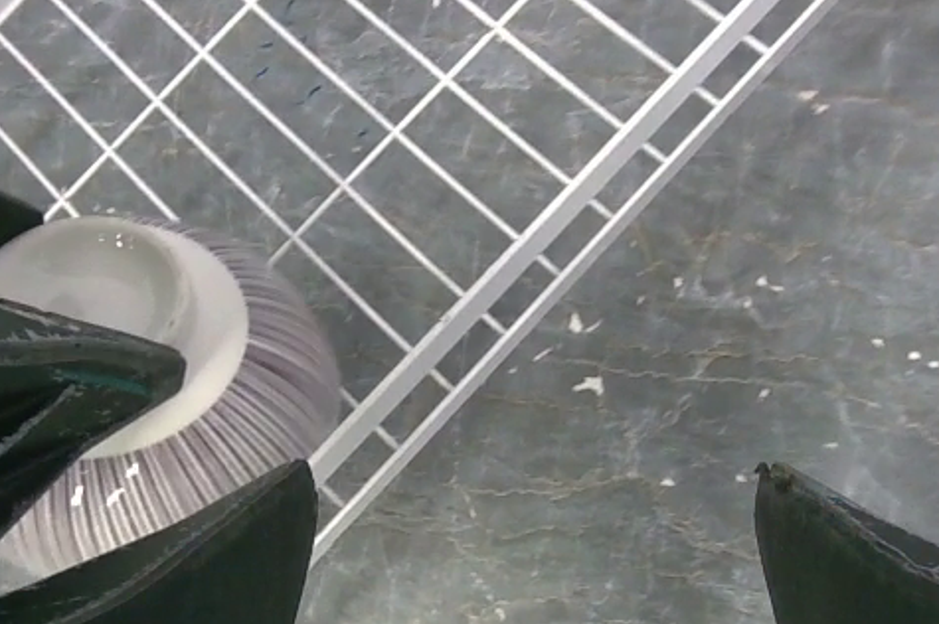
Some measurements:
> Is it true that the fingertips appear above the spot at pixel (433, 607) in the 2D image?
Yes.
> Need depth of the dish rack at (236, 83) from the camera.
13.2 in.
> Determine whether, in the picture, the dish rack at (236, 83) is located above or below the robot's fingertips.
Above.
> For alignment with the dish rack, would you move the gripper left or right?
Left.
